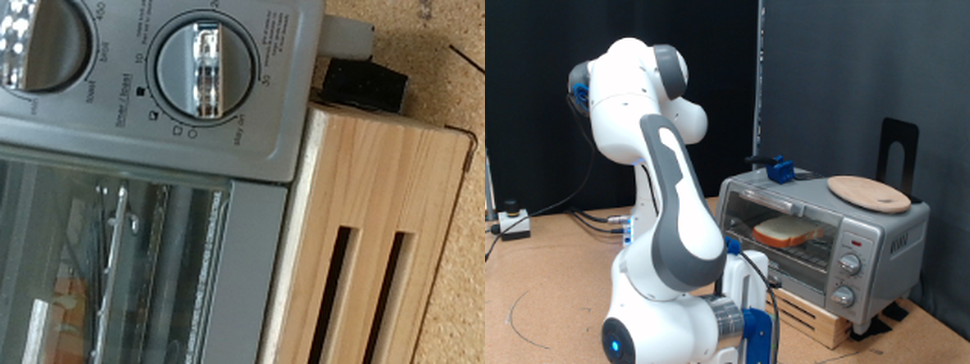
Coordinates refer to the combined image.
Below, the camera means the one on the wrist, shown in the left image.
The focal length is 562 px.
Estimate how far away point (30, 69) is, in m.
0.190
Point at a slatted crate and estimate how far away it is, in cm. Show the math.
Pixel: (369, 256)
Edge pixels: (285, 232), (438, 267)
Apparent span = sqrt((438 - 285)**2 + (267 - 232)**2) = 157 px
Actual span ~ 6.9 cm
Distance = focal length * actual span / apparent span = 562 * 6.9 / 157 = 24.7 cm
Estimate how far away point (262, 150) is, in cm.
22.0
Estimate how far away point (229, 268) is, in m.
0.228
